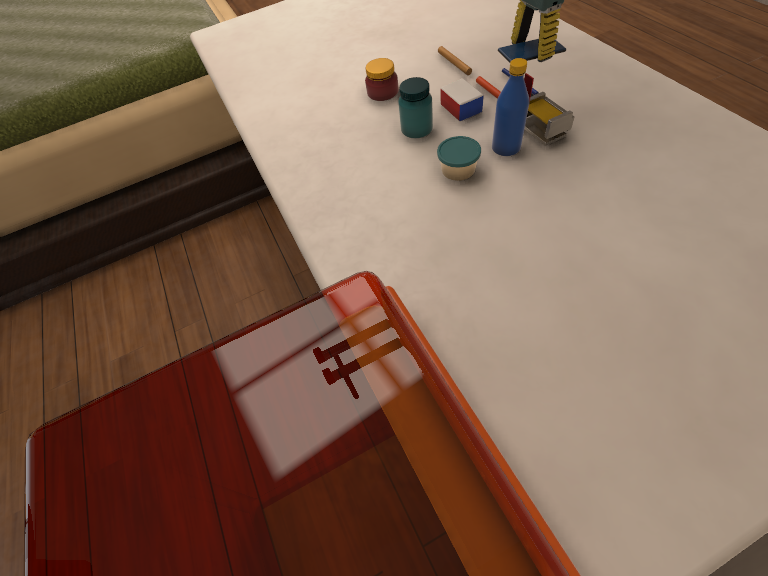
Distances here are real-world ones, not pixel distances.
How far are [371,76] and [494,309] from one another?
28.33 inches

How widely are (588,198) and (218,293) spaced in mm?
1463

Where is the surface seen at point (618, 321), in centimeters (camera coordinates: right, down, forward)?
(39.4, 5.6, 70.5)

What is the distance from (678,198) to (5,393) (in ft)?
7.487

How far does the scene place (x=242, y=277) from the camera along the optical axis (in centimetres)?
181.0

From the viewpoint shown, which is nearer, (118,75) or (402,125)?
(402,125)

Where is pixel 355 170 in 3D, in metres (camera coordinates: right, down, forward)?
(-0.068, -0.279, 0.993)

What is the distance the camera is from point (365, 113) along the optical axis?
111.4 cm

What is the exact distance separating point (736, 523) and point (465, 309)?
45.6 centimetres

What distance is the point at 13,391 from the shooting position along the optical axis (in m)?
1.629

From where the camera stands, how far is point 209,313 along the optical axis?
5.659 ft

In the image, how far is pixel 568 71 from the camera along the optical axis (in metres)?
1.112

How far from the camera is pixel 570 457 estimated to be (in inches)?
23.57

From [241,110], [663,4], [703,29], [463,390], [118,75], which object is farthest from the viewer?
[663,4]

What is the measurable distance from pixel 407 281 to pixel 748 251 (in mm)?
611

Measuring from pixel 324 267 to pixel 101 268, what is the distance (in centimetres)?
161.7

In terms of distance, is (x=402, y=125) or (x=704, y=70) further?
(x=704, y=70)

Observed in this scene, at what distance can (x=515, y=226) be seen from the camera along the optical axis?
2.766 feet

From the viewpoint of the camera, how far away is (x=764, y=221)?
2.560 ft

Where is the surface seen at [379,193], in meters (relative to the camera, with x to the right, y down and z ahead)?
(-0.010, -0.212, 0.941)

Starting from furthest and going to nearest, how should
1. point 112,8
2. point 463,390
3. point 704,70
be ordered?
point 704,70 > point 112,8 > point 463,390

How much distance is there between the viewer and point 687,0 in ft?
8.618

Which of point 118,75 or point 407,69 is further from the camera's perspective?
point 118,75
